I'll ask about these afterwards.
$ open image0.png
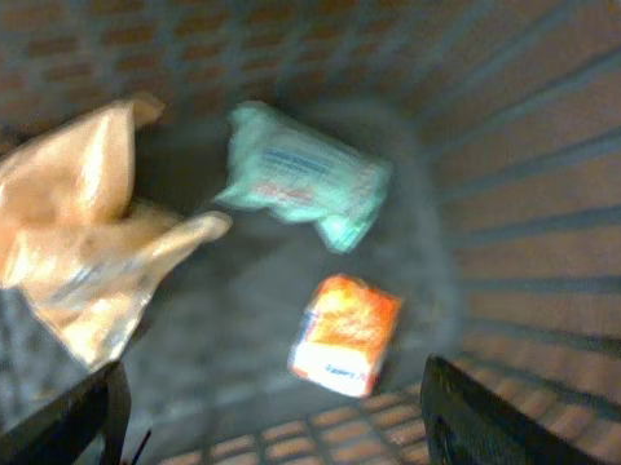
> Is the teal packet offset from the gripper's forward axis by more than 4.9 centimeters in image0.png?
no
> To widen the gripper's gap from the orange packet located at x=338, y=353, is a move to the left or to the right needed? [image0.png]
left
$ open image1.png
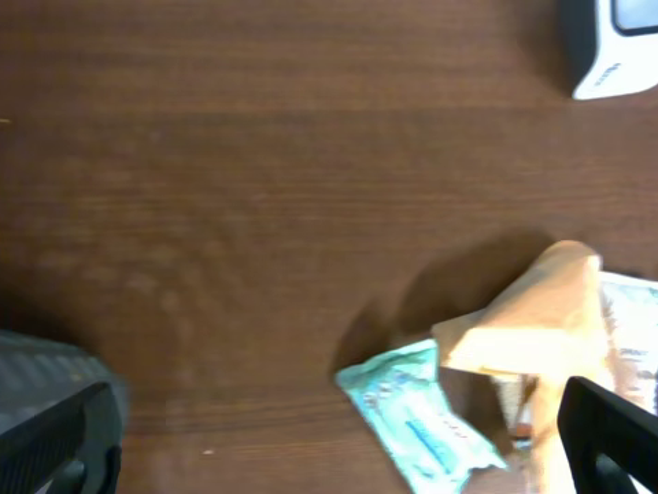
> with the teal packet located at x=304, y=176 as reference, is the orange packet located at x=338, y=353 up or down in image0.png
down
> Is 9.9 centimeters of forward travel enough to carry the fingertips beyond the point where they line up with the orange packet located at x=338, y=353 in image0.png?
no
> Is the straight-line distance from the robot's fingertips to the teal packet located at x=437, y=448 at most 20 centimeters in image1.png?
no
